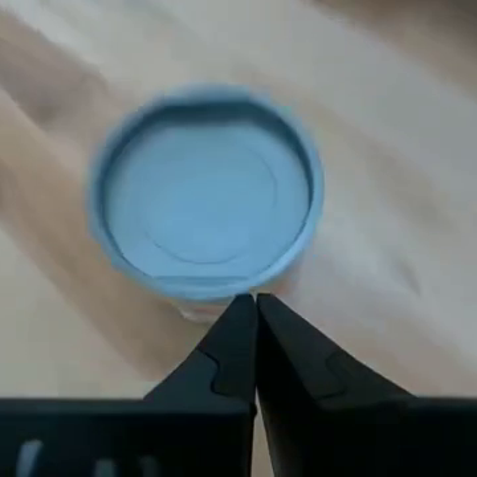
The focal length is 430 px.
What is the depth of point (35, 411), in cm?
3.4
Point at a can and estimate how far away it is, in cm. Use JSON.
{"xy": [204, 196], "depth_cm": 12.5}
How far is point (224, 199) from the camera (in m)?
0.12
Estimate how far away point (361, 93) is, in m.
0.19
